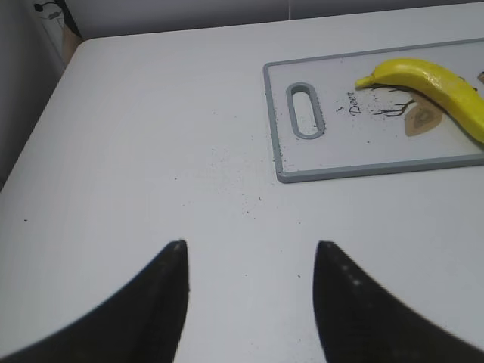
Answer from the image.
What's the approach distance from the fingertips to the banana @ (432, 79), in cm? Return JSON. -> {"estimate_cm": 37}
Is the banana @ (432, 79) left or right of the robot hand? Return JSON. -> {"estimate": "right"}
